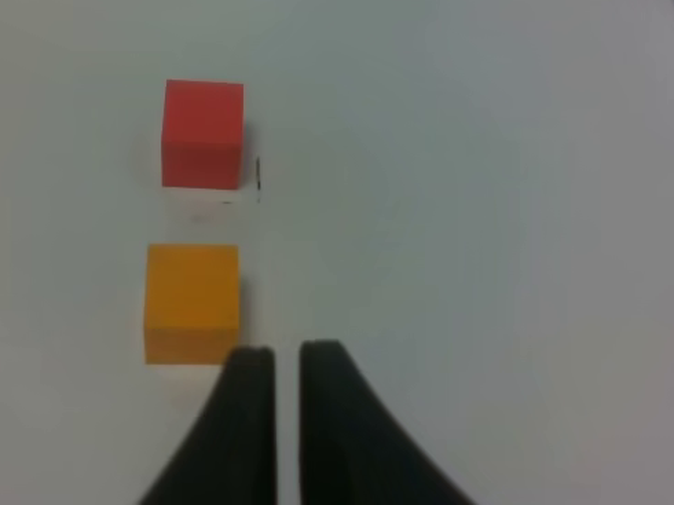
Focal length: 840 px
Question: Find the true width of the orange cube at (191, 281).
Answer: 39 millimetres.

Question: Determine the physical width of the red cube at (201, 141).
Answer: 39 millimetres.

